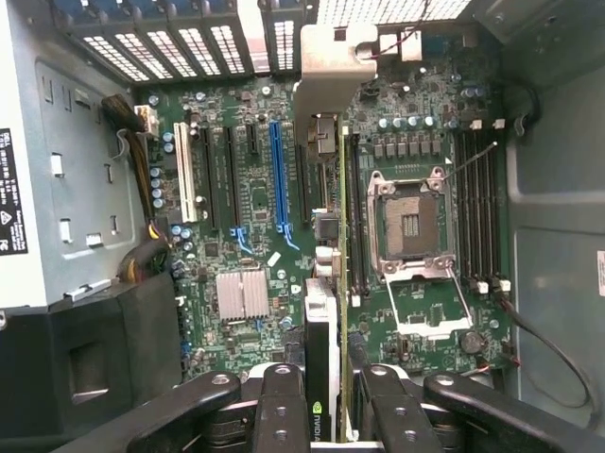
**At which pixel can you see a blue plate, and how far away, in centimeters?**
Not in this picture.

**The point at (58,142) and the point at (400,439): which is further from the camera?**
The point at (58,142).

